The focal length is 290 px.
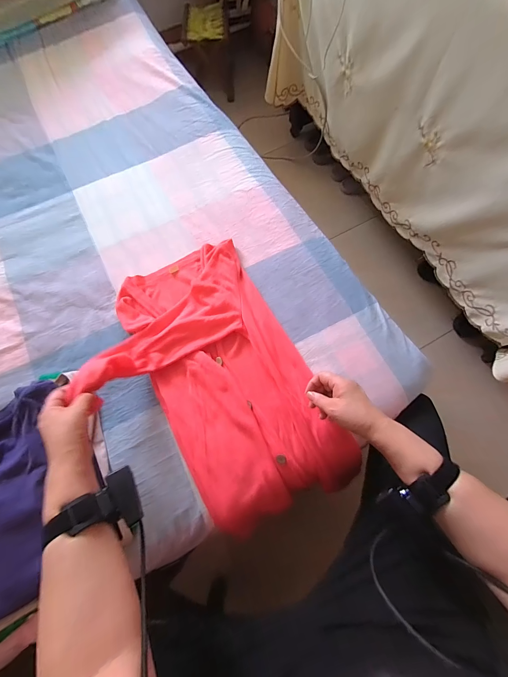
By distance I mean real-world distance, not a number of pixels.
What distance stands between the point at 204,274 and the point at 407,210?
2.623ft

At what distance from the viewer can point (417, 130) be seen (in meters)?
0.817

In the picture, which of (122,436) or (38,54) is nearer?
(122,436)

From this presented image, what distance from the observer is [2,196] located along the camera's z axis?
0.720 meters

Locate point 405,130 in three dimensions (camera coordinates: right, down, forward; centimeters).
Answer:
(45.3, -62.5, 85.5)

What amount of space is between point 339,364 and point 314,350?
53 millimetres

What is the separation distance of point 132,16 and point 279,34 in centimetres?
53.8

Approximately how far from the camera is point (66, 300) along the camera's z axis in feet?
2.020

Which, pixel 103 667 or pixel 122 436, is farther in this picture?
pixel 122 436

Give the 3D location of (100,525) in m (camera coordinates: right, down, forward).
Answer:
(-0.180, 0.220, 0.335)

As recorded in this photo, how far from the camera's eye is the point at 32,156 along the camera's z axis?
750 mm

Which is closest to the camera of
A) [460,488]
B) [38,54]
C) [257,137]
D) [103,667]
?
[103,667]

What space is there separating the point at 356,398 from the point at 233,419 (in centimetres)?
21.6

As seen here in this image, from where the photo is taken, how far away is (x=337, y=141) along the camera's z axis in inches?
45.21

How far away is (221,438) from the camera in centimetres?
50.2

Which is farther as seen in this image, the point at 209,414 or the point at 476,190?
the point at 476,190

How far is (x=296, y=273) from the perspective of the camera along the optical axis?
603 mm

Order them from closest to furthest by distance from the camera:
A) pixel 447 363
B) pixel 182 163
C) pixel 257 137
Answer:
pixel 182 163 → pixel 447 363 → pixel 257 137

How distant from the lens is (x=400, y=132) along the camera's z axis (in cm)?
87.2

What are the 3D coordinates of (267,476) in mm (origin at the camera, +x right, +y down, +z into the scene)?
(23, 233, 484)

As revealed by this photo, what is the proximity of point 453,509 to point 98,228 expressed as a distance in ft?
2.752

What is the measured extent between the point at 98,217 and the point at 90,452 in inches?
21.96

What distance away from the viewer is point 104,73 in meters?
0.839
